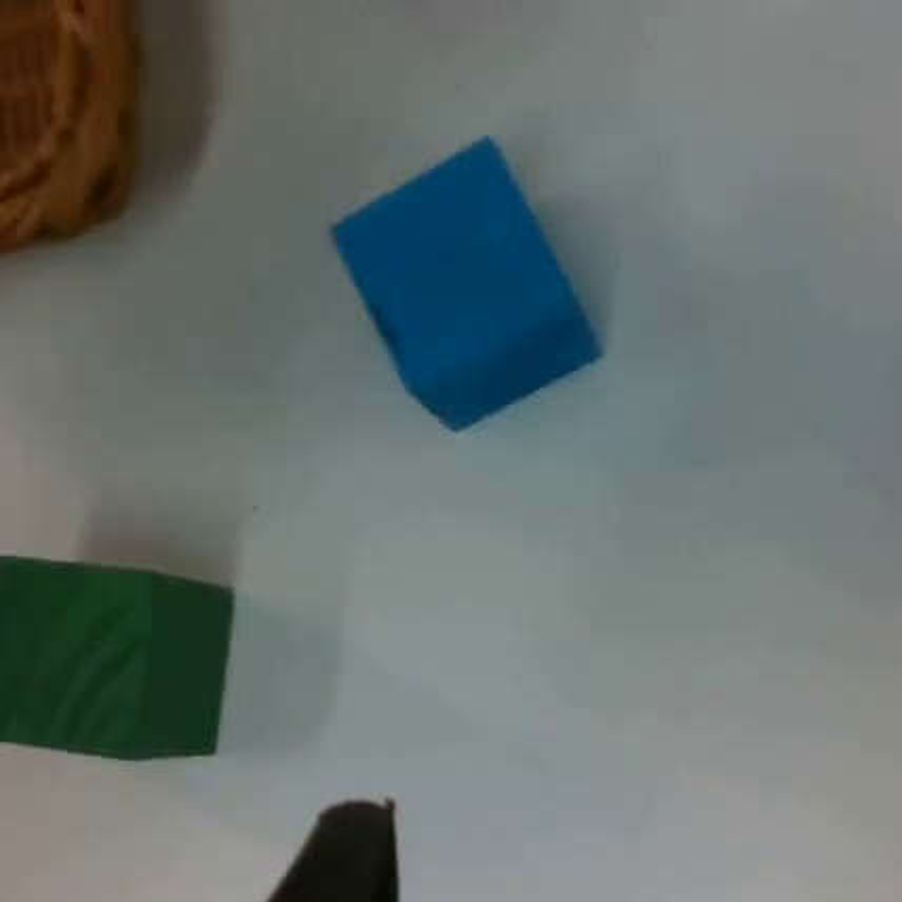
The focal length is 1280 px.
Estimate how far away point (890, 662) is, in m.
0.338
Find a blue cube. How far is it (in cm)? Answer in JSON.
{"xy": [477, 310], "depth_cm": 32.3}
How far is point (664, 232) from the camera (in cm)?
36.7
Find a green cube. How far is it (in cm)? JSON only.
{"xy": [102, 662], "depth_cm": 33.5}
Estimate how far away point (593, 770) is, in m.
0.351
